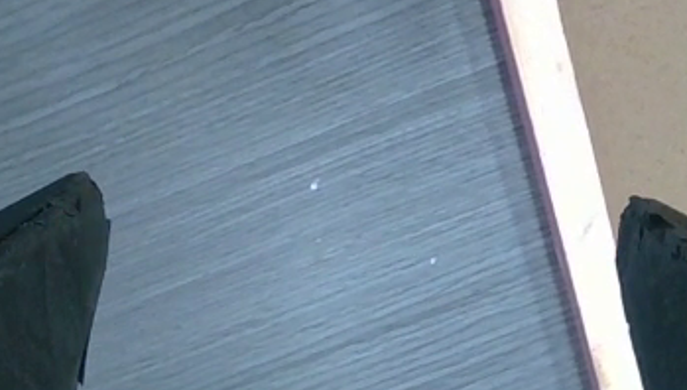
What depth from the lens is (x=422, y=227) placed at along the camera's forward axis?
0.269 meters

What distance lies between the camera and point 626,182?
0.837 ft

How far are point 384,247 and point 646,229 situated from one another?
0.145 metres

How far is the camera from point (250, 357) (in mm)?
286

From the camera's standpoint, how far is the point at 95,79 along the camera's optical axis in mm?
247

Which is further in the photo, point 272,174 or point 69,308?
point 272,174

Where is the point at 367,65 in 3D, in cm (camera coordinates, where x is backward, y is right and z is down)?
(-24.8, 0.7, -3.8)

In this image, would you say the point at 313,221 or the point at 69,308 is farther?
the point at 313,221

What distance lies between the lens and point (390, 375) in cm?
29.0

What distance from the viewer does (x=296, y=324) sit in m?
0.281

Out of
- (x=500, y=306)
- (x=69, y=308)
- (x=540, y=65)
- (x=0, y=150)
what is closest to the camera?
(x=69, y=308)

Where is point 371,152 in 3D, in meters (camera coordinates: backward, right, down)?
(-0.258, 0.009, -0.013)

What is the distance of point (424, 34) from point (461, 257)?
74 millimetres

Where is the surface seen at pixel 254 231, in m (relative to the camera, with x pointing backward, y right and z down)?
(-0.268, -0.027, 0.011)

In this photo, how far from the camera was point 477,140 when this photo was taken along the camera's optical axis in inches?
10.16

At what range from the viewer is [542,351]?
0.288 metres

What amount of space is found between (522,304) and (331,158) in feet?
0.265

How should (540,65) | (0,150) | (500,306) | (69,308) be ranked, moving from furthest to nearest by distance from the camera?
(500,306)
(0,150)
(540,65)
(69,308)

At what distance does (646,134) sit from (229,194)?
0.127 meters

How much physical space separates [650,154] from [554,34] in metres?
0.053

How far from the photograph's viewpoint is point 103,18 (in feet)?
0.788

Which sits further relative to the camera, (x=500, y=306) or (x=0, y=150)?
(x=500, y=306)

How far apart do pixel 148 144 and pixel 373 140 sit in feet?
0.219
